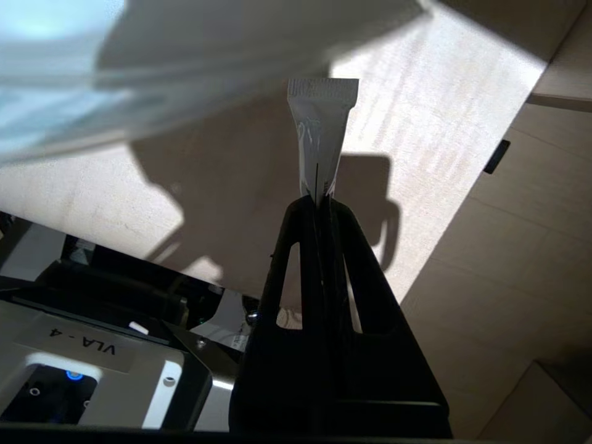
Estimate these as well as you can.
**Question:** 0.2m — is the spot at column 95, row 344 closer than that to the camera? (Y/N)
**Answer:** N

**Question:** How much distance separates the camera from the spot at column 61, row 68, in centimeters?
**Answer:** about 19.9cm

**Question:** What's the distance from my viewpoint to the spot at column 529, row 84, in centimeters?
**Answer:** about 22.4cm

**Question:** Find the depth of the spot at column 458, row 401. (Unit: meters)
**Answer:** about 1.419m

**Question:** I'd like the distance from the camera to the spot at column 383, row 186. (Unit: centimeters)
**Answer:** about 23.8cm

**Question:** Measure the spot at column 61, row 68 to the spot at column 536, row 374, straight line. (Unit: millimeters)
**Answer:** about 1590mm

